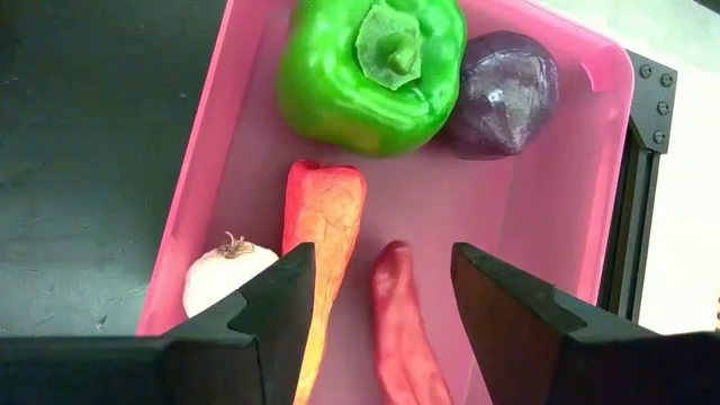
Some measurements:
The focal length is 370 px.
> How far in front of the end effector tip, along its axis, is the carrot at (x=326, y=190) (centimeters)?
Approximately 6.1 centimeters
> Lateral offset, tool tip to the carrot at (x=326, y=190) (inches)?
1.0 inches left
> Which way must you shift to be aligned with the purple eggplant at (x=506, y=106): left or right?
Right
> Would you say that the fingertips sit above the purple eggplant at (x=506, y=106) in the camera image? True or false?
False
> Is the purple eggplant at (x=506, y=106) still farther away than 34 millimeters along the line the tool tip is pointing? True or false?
True
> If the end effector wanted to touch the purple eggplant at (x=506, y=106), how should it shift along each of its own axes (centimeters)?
5.8 centimeters right, then 3.8 centimeters up, then 7.8 centimeters forward
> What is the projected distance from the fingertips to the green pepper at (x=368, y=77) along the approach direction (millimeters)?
Approximately 45 millimeters
